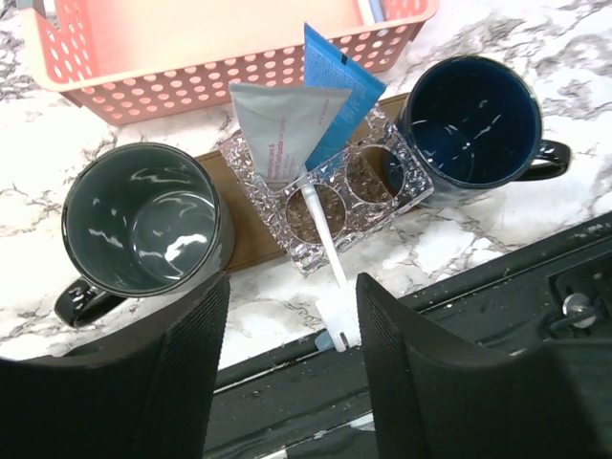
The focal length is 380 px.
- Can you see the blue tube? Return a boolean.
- True
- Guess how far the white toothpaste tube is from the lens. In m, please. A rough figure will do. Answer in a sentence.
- It's roughly 0.17 m from the lens.
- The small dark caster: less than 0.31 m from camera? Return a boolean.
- I can't spot any small dark caster.
